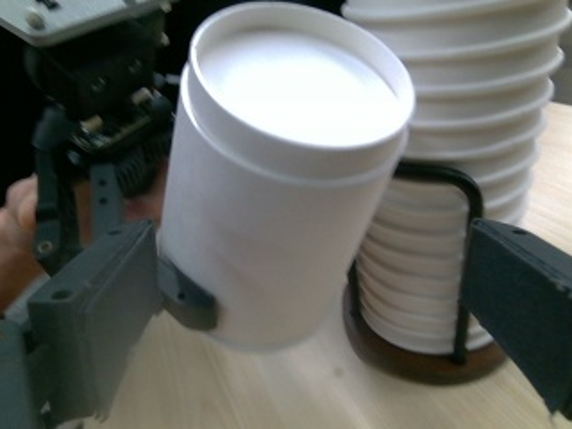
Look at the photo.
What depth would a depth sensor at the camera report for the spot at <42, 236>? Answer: 5.5 inches
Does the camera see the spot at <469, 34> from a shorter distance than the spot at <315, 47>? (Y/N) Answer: N
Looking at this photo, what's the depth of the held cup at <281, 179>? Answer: 3.5 inches
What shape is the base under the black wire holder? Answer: The base is round.
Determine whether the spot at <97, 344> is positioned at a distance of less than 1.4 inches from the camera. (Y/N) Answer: N
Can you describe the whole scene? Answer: A plain white cup is tilted between the dark jaws of a gripper, above a light wooden surface. Behind it, a tall stack of white, ridged items stands in a black wire holder with a dark round base. On the left, part of a hand and some dark mechanical parts can be seen.
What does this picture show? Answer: It shows a white cup near a gripper's dark jaws, with a stack of white items in a wire holder behind it on a light wooden surface.
